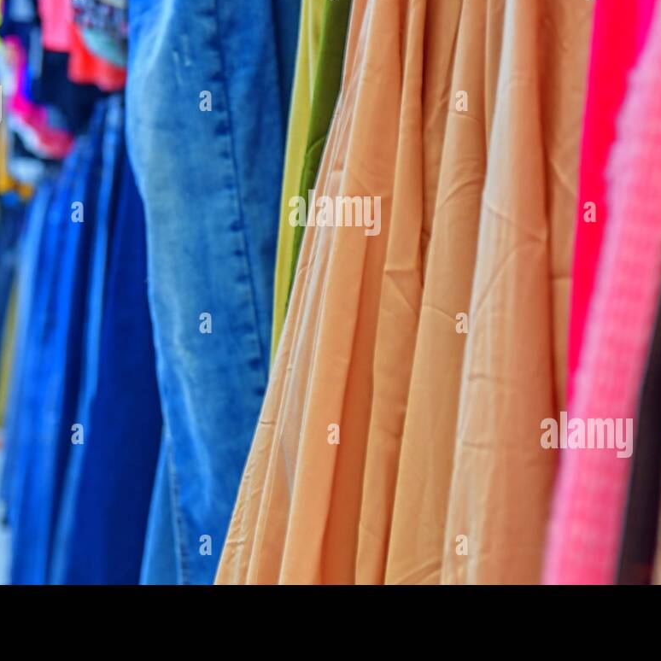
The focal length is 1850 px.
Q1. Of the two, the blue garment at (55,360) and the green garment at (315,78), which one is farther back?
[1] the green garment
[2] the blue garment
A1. 2

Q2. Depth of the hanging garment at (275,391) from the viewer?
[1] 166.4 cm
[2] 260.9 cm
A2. 1

